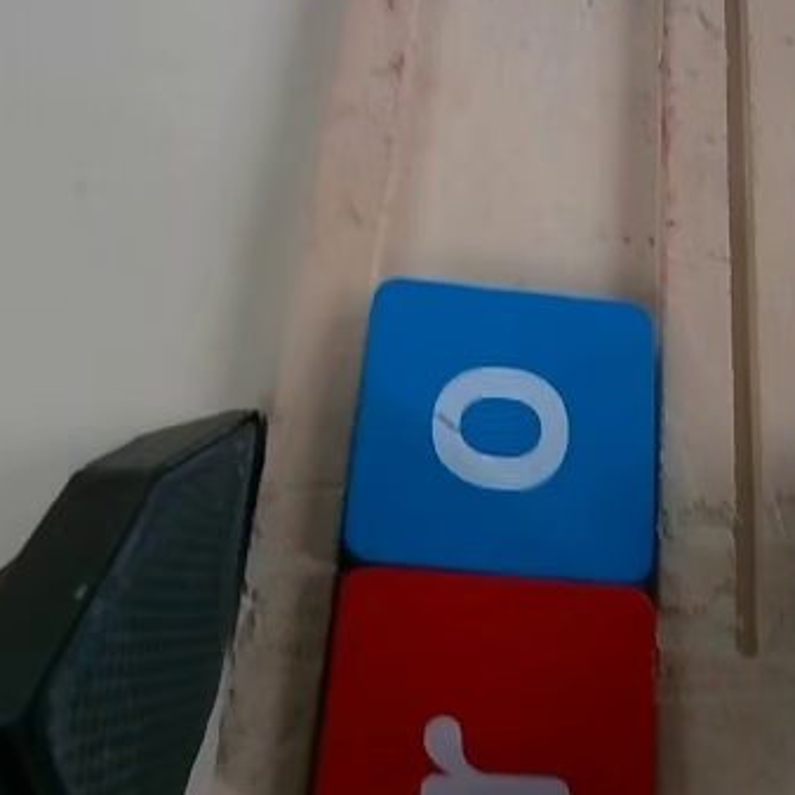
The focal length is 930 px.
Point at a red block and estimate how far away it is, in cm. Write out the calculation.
Pixel: (485, 770)
Edge pixels: (320, 743), (654, 765)
Size in the image = sqrt((654 - 320)^2 + (765 - 743)^2) = 335 px
Actual size: about 3.1 cm
Depth = focal length * actual size / size in the image = 930 * 3.1 / 335 = 8.6 cm
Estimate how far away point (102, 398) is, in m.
0.11
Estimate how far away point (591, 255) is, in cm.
11.3
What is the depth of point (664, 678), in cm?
9.2
